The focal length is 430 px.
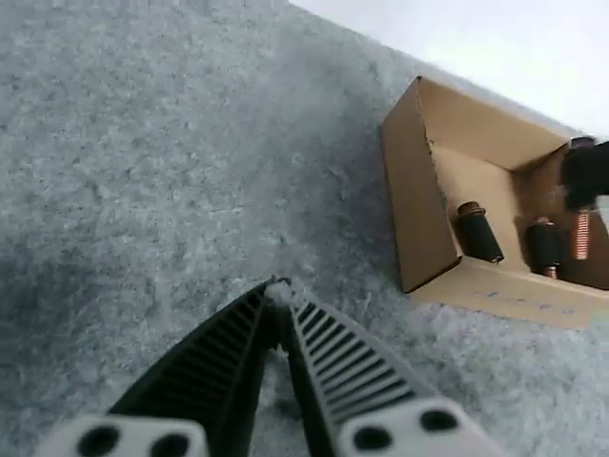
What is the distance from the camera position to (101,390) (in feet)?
0.555

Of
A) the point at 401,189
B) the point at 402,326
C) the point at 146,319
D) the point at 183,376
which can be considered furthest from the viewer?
the point at 401,189

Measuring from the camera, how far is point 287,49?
0.344 m

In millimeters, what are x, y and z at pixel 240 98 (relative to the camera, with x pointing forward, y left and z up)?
(291, 43, 88)

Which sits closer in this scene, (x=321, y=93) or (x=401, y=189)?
(x=401, y=189)

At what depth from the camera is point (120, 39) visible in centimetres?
27.3

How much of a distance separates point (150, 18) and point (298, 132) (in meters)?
0.127

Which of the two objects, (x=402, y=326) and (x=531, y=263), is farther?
(x=531, y=263)

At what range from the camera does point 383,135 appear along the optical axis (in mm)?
332

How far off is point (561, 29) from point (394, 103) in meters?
0.179

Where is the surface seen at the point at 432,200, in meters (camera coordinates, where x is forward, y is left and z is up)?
(0.252, -0.075, 0.016)

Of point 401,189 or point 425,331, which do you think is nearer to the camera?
point 425,331

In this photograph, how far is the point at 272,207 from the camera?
0.253 meters

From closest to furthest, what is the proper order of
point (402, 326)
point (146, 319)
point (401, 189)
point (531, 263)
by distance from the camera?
point (146, 319), point (402, 326), point (401, 189), point (531, 263)

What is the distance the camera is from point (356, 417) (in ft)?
0.259

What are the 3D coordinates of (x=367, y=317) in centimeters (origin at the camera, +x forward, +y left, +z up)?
(24.0, -3.5, -4.9)

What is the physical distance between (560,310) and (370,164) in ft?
0.514

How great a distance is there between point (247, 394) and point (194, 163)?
17.2cm

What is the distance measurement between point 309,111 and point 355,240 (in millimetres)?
109

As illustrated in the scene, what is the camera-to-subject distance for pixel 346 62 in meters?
0.370

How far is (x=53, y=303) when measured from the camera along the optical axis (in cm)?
17.8

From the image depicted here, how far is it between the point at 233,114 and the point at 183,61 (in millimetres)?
50

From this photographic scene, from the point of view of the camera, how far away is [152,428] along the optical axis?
0.242 feet
